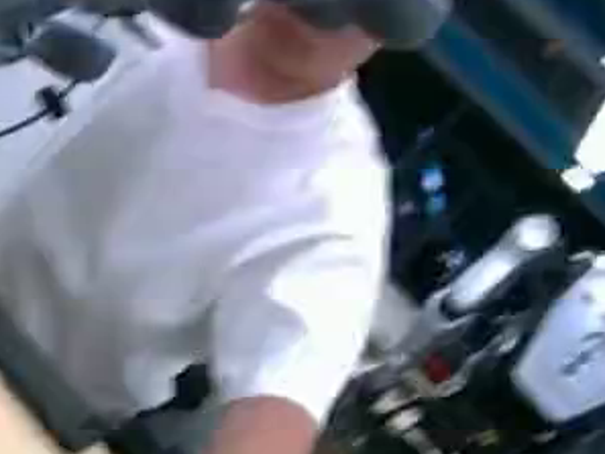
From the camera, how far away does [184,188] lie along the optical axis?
0.849 meters

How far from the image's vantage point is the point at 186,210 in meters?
0.850

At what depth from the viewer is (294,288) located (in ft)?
2.721

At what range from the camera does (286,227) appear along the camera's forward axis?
85.2cm
